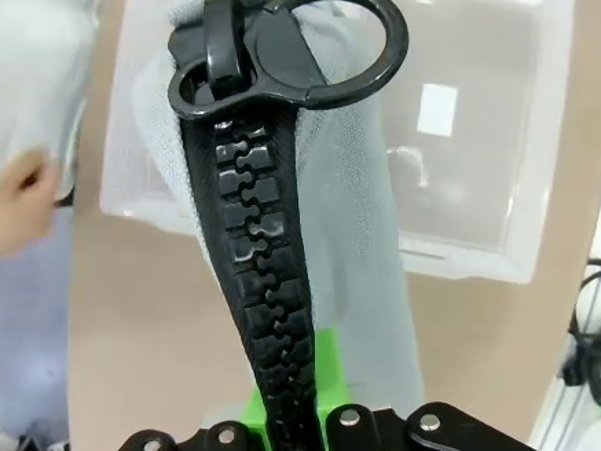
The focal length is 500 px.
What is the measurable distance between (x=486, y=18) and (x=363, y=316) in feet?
1.324

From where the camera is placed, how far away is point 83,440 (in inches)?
24.36

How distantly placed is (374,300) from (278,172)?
0.310 ft

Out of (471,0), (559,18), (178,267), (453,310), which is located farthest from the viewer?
(178,267)

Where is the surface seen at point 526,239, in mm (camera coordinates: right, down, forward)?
(212, 14, 437)

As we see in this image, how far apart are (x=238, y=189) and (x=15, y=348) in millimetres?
1904

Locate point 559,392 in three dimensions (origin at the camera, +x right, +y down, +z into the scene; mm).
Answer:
(380, 245, 640)

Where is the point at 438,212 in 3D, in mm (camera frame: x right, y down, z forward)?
(141, -13, 499)

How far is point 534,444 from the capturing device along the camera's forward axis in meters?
0.658

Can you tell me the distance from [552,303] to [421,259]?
18.1cm

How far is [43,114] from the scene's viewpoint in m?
0.538

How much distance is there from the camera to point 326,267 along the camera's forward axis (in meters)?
0.179

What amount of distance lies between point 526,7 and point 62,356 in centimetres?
170.9

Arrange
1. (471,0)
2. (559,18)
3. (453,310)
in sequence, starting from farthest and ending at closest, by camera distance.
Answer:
(453,310), (471,0), (559,18)

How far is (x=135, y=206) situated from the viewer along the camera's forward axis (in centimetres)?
48.8

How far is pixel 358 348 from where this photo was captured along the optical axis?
7.57 inches

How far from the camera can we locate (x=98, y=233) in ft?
1.844

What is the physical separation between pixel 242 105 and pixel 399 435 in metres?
0.081

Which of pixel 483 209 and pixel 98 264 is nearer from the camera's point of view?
pixel 483 209

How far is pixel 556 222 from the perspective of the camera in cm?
48.3

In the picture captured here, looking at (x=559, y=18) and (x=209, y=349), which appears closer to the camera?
(x=559, y=18)

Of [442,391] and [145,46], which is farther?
[442,391]

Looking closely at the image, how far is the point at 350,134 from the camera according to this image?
16.8cm
